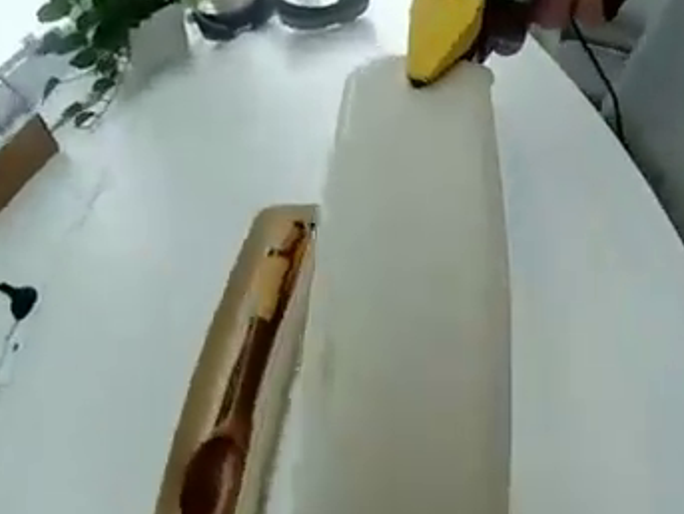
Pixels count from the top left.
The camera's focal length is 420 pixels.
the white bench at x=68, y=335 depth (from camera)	12.2 inches
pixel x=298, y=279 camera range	10.1 inches
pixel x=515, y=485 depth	6.5 inches
